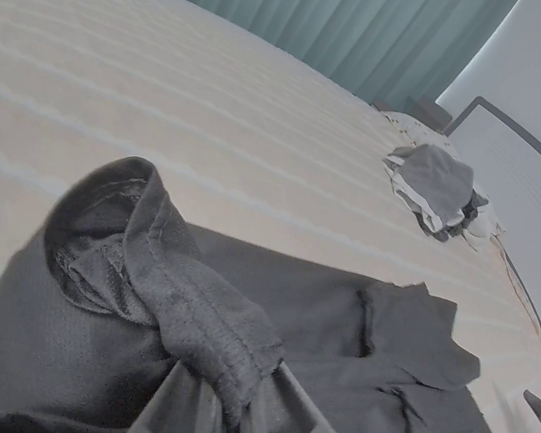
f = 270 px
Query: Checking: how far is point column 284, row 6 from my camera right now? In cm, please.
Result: 120.7
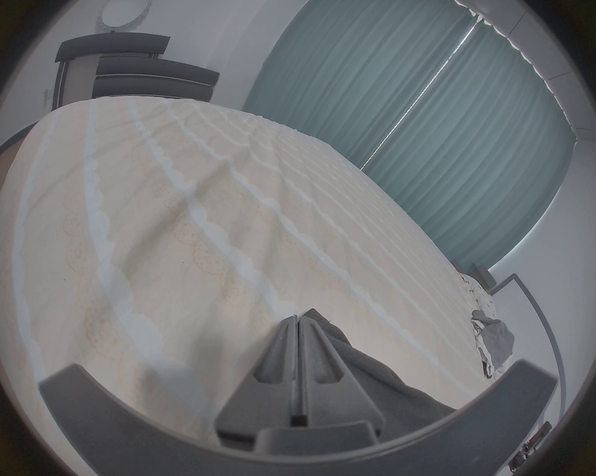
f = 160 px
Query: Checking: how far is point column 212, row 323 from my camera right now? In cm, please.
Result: 7.6
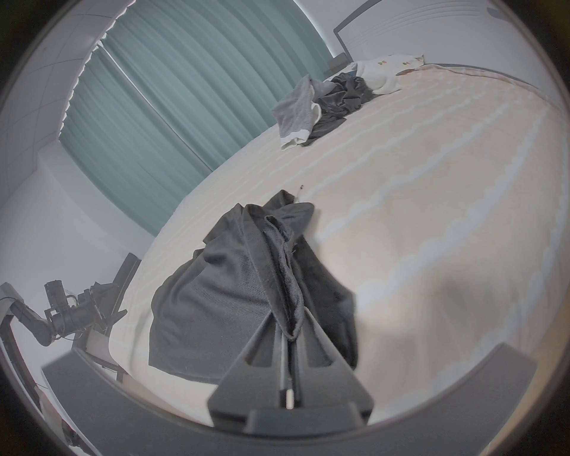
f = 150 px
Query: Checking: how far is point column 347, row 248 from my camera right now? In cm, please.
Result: 12.5
